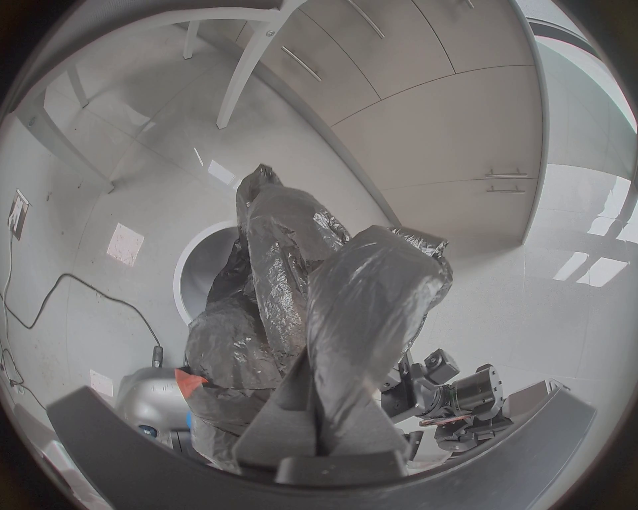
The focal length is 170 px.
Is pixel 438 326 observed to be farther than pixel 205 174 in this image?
Yes

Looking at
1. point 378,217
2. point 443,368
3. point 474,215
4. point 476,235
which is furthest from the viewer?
point 378,217

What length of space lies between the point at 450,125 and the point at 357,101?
286 mm

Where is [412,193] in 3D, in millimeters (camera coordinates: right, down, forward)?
(421, -272, 689)

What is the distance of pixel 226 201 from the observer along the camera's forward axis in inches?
18.33

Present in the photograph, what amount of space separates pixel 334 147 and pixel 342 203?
262 millimetres

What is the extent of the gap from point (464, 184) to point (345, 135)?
0.485m

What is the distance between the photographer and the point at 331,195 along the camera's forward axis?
0.730 metres

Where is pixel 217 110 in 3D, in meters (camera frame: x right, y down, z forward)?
(-0.320, -0.453, 0.392)

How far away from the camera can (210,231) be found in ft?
0.806

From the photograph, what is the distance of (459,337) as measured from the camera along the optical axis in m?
0.614

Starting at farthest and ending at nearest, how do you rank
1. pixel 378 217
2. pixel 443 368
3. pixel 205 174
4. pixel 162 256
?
pixel 378 217 > pixel 205 174 > pixel 162 256 > pixel 443 368

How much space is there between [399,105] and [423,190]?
0.380m

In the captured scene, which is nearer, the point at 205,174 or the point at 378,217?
the point at 205,174

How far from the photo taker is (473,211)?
1.889 feet

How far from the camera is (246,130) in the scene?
467 mm

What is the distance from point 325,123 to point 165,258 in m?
0.719

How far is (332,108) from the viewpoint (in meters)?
0.462

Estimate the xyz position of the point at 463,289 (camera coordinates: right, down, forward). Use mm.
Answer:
(712, 174, 681)

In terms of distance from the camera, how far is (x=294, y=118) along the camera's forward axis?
1.866ft

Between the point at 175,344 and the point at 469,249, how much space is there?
50.83 inches

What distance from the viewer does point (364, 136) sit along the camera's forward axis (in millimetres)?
530
